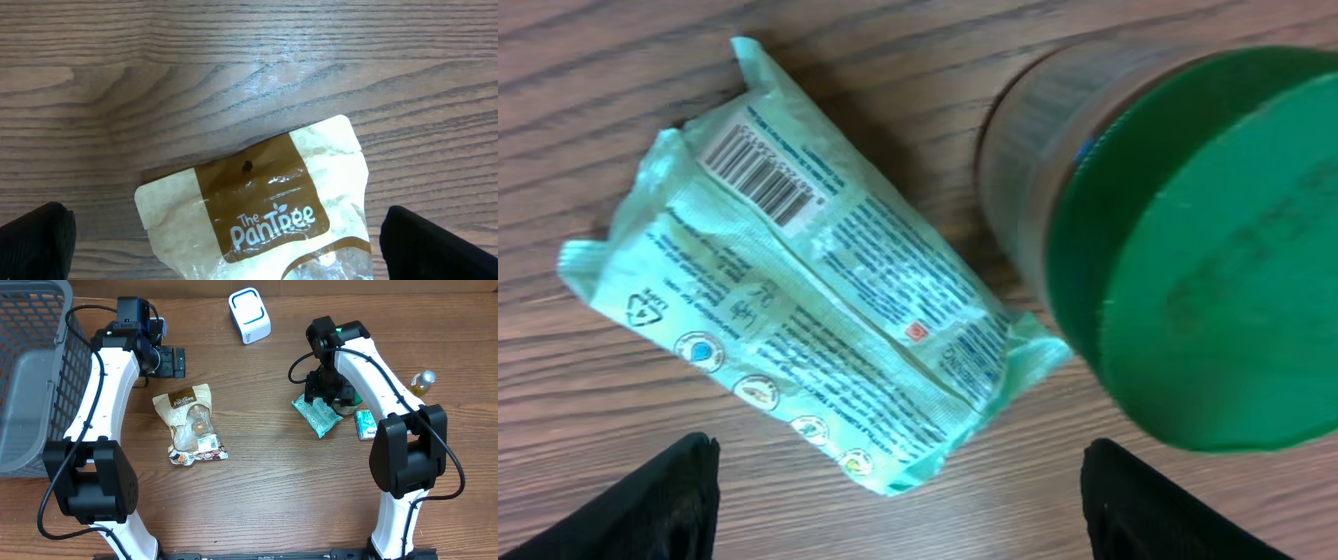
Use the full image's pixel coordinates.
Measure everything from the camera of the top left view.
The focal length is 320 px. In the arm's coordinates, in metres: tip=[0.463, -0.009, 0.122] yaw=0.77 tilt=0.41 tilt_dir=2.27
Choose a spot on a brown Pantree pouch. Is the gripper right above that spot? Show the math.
Brown Pantree pouch: pixel (269, 216)
Where the gripper would land: (213, 150)
Offset right in the image ≈ 0.035 m
Offset up in the image ≈ -0.037 m
Image right, in the arm's axes = (cos(yaw), sin(yaw)) = (cos(0.77), sin(0.77)) = (0.718, 0.696)
Image up, in the arm's axes = (-sin(yaw), cos(yaw)) = (-0.696, 0.718)
Move = offset right · image right + offset up · image up = 0.035 · (0.718, 0.696) + (-0.037) · (-0.696, 0.718) = (0.051, -0.002) m
Target = tip + move = (0.463, -0.009) + (0.051, -0.002) = (0.514, -0.011) m
Length of the move = √(0.051² + (-0.002)²) = 0.051 m
Lined up (within 0.02 m)? 0.051 ≥ 0.02, so no
